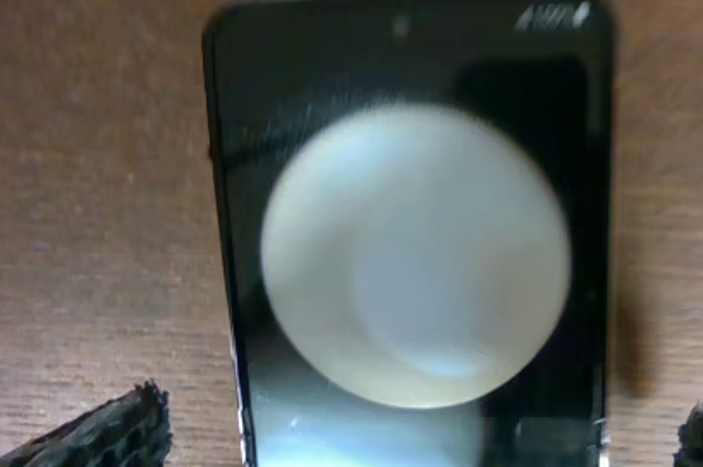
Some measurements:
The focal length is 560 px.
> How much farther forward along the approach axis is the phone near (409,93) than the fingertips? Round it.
3cm
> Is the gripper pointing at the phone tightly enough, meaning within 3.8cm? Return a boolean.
false
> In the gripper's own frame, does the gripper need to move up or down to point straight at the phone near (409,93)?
up
